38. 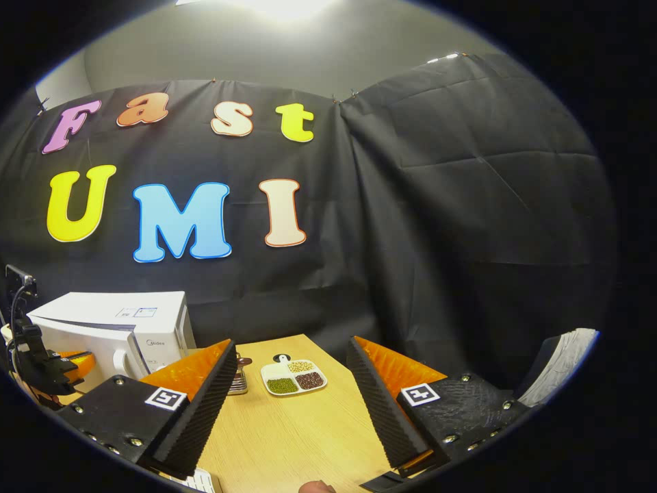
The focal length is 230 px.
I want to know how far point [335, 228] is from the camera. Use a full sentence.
In camera coordinates, point [335, 228] has a depth of 91.6 cm.
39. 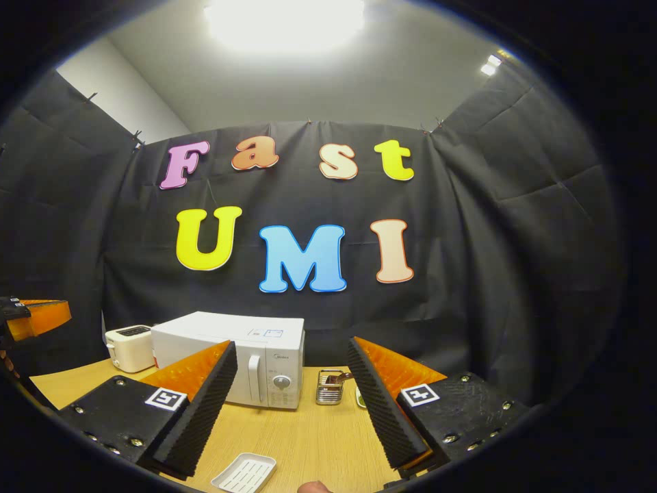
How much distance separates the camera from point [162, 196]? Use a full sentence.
From the lens, point [162, 196] is about 84.0 cm away.
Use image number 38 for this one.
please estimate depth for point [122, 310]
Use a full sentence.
Measured from the camera, point [122, 310] is 30.1 cm away.
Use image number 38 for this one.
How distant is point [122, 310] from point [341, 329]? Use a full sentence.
Point [341, 329] and point [122, 310] are 78.9 cm apart.
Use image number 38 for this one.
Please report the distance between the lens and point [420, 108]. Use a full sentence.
Point [420, 108] is at a depth of 65.6 cm.
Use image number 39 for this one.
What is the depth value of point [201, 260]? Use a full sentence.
Point [201, 260] sits 80.7 cm from the camera.
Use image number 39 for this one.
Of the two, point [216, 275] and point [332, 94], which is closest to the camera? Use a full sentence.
In the depth comparison of point [216, 275] and point [332, 94], the closer one is point [216, 275].
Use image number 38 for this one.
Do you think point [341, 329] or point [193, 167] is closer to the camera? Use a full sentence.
Between point [193, 167] and point [341, 329], the nearer to the camera turns out to be point [193, 167].
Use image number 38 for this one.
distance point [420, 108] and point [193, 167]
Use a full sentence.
A string stretched from point [420, 108] to point [193, 167] would measure 91.7 cm.
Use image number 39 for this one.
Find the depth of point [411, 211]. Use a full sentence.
Point [411, 211] appears at a camera distance of 95.6 cm.
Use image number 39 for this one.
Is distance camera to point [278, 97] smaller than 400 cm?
Yes
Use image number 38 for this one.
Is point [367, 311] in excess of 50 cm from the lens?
Yes
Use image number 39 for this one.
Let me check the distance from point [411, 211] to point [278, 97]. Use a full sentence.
Measured in 3D, the distance from point [411, 211] to point [278, 97] is 198.0 cm.
